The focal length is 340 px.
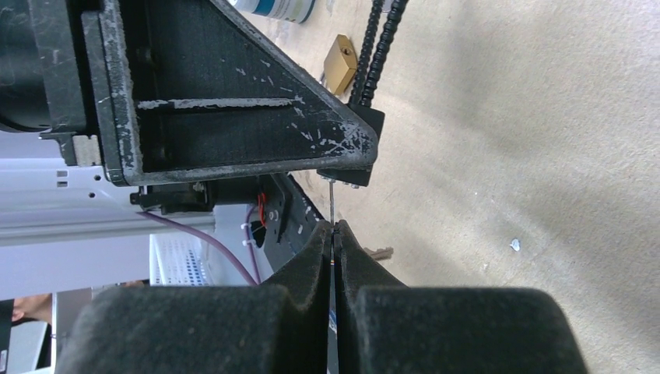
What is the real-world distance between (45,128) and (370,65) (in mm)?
125

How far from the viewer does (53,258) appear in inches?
30.72

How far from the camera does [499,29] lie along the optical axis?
16.1cm

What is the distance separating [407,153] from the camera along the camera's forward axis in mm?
221

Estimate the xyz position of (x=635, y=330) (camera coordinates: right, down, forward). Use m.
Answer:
(0.108, 0.050, 0.121)

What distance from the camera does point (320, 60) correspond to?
0.32 m

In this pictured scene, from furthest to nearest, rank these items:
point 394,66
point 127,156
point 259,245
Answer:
point 259,245
point 394,66
point 127,156

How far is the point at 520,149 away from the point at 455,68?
6.0 cm

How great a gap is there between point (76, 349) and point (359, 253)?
0.256 feet

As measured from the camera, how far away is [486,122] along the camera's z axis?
16.9cm

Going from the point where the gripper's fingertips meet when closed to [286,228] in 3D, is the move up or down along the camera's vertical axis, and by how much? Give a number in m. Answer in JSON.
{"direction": "down", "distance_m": 0.027}

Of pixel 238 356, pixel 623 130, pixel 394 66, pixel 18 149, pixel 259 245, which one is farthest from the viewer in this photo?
pixel 259 245

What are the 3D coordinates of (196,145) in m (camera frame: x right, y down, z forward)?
(-0.047, -0.016, 0.114)

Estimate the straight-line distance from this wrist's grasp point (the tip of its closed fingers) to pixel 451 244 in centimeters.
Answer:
8.1

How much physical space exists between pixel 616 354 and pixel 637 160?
7.2 centimetres

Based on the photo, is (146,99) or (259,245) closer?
(146,99)

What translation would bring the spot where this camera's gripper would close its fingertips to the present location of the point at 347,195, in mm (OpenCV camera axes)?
(11, -13, 137)

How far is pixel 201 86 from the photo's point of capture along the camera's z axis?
11.2 cm

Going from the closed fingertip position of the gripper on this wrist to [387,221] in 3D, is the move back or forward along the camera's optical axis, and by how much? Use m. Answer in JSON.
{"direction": "forward", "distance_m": 0.092}

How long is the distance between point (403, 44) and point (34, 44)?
0.19 m

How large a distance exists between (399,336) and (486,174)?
157 mm

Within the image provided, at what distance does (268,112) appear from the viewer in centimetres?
11.7

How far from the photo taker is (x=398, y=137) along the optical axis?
228 millimetres

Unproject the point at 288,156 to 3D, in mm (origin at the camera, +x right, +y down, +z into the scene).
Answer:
(-17, -13, 120)

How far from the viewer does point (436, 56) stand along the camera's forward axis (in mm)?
196

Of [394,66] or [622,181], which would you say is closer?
[622,181]
